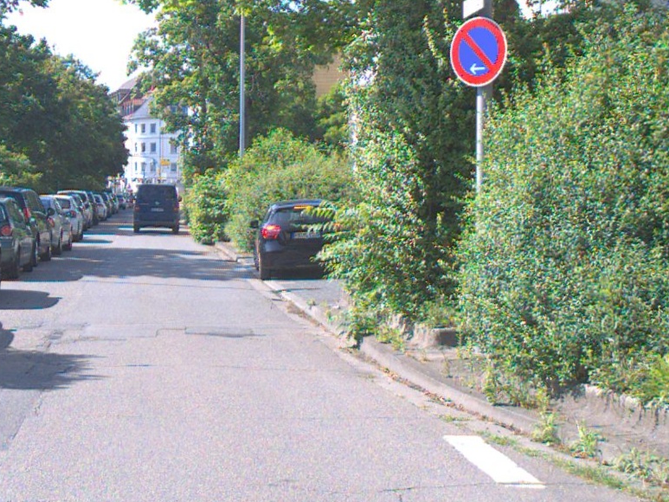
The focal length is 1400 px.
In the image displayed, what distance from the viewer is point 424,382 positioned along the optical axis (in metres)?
11.8

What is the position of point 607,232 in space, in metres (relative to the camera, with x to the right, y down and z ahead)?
(1.96, -0.13, 10.34)

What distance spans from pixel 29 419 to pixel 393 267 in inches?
228

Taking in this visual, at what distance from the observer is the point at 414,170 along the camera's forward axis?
1365 centimetres

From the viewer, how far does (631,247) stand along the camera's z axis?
33.3 feet

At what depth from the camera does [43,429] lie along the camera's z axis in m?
9.13

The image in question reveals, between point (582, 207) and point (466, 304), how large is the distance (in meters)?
1.24

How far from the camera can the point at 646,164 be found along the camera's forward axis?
414 inches

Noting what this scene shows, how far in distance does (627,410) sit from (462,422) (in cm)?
112

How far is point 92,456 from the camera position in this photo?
8276 millimetres

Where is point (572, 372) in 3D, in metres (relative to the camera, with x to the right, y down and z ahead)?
(1.62, 0.79, 9.89)

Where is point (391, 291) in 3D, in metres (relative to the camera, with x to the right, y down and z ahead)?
(0.59, 0.40, 14.86)

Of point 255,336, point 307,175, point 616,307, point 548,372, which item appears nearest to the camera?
point 616,307

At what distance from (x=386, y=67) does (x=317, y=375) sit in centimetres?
328

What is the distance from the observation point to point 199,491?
7.31m

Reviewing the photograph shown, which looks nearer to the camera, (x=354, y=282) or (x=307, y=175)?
(x=354, y=282)

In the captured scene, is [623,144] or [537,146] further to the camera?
[537,146]

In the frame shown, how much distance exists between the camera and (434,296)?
14068 mm

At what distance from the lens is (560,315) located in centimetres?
1007

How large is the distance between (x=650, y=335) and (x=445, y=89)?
4.51 metres

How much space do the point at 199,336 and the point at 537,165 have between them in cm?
559

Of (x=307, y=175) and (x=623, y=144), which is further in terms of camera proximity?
(x=307, y=175)

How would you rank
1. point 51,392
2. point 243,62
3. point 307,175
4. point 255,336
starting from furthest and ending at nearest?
1. point 243,62
2. point 307,175
3. point 255,336
4. point 51,392
